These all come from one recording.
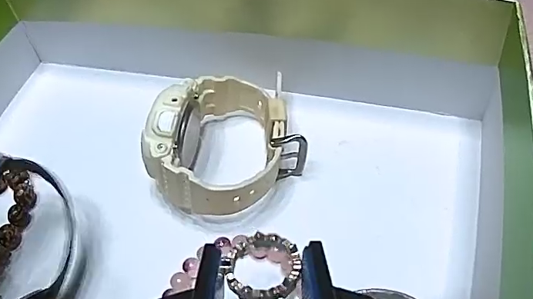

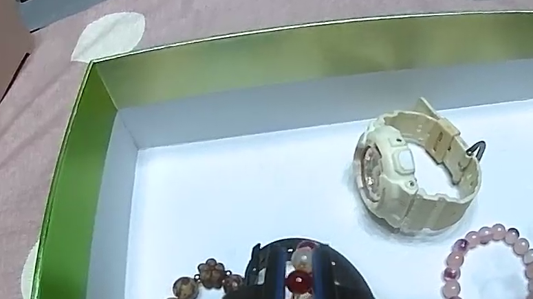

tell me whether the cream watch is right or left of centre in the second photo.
right
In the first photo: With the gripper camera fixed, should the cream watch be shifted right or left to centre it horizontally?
right
